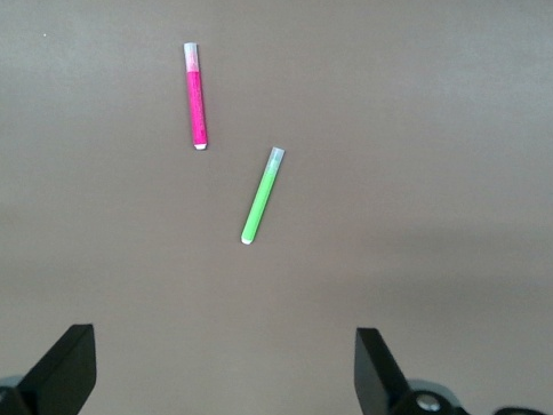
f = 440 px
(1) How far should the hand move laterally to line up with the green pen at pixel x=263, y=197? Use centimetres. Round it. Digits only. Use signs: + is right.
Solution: +2
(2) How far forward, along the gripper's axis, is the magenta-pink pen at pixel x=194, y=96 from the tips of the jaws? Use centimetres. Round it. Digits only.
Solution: 41
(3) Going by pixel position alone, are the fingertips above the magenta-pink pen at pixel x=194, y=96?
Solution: Nope.
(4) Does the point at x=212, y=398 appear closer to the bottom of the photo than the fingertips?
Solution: Yep.
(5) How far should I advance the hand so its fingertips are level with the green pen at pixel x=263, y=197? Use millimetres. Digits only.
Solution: 412
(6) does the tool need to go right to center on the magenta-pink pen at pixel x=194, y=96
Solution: Nope.
